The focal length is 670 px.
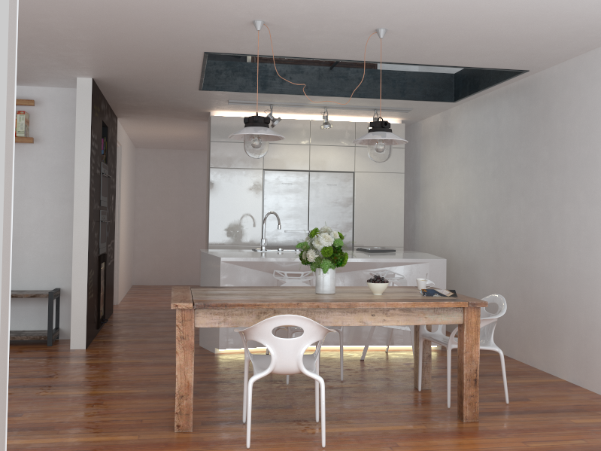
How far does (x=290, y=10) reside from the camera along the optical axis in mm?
4094

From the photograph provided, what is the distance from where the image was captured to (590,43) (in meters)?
4.75

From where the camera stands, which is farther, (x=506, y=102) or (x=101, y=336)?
(x=101, y=336)

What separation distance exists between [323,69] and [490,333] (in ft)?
11.1

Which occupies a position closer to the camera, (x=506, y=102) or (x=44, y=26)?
(x=44, y=26)

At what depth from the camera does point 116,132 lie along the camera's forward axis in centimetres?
853

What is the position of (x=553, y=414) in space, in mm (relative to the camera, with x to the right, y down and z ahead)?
(1615, 1202, 4311)

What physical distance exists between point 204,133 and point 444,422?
683 cm

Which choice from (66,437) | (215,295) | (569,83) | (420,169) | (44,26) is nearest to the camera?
(66,437)

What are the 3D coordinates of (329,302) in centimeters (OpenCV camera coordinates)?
(17, 45, 392)

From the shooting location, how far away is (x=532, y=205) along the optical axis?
576cm

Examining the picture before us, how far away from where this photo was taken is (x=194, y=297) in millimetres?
4067

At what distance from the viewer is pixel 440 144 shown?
780 cm

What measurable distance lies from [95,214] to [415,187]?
13.4 ft

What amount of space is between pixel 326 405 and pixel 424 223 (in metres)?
4.28

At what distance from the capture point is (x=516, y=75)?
19.0 feet

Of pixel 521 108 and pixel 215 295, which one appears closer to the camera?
pixel 215 295

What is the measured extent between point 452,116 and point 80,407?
505cm

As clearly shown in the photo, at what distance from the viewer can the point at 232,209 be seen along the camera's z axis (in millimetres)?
7898

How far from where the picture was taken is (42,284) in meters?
6.60

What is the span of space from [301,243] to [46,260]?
11.2ft

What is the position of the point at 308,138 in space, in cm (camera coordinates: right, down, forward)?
(10, -105, 805)

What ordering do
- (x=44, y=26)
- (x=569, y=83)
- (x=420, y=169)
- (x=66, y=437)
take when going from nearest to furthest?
(x=66, y=437)
(x=44, y=26)
(x=569, y=83)
(x=420, y=169)
